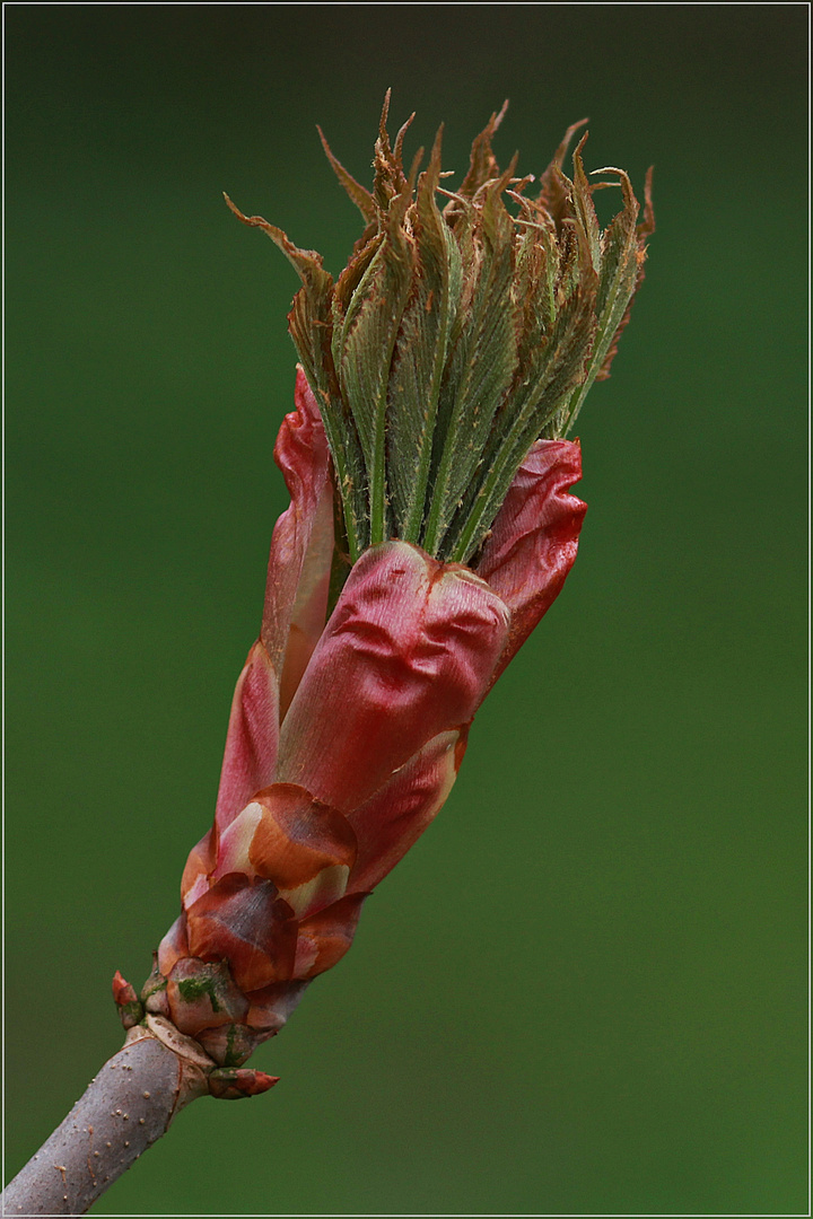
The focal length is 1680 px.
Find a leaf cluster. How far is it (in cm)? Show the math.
Position in the image: (457, 332)
Opposite edges: (355, 559), (578, 123)
Apparent span = √((578 − 355)² + (559 − 123)²) = 490 px
True span ≈ 4.2 cm
Depth = focal length × true span ÷ apparent span = 1680 × 4.2 ÷ 490 = 14.4 cm
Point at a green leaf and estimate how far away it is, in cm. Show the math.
Position in the image: (419, 359)
Opposite edges: (404, 537), (438, 136)
Apparent span = √((438 − 404)² + (537 − 136)²) = 402 px
True span ≈ 3.4 cm
Depth = focal length × true span ÷ apparent span = 1680 × 3.4 ÷ 402 = 14.2 cm
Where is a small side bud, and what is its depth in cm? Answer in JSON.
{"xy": [239, 1082], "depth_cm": 14.2}
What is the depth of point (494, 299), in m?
0.140
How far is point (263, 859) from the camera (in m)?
0.141
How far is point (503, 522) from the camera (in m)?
0.150
